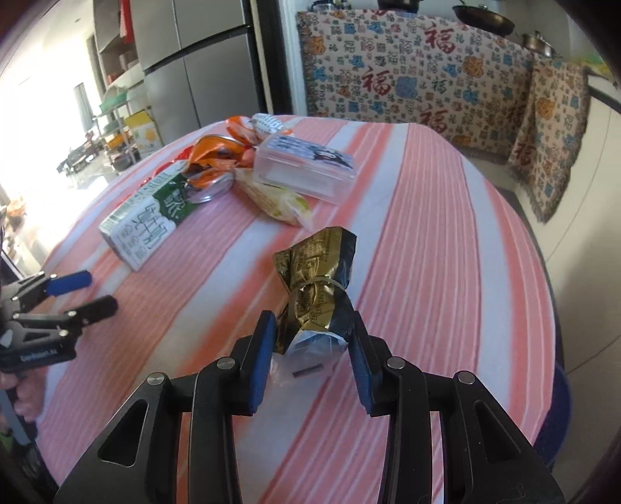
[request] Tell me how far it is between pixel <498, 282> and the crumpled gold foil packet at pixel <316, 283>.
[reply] ~13.1 centimetres
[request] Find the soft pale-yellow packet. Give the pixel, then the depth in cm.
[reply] <280, 200>, 17.8 centimetres
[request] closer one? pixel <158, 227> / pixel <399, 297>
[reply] Pixel <399, 297> is closest.
